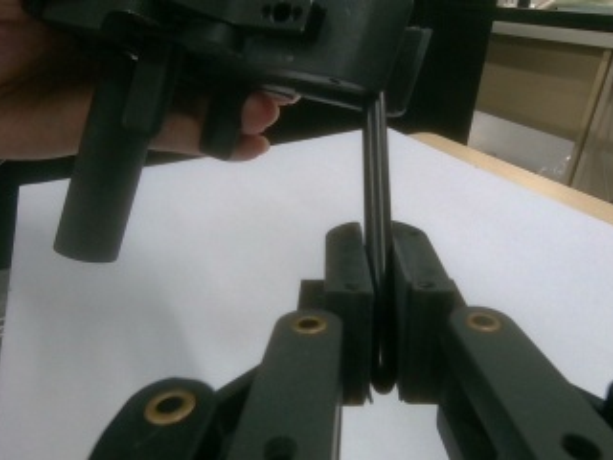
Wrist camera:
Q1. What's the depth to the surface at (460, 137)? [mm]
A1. 1349mm

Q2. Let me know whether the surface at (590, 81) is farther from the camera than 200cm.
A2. no

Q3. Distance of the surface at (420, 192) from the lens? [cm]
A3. 45.2cm

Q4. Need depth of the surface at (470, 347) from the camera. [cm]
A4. 5.8cm

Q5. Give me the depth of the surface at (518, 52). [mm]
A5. 1546mm

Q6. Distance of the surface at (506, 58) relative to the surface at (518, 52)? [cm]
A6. 5.4cm

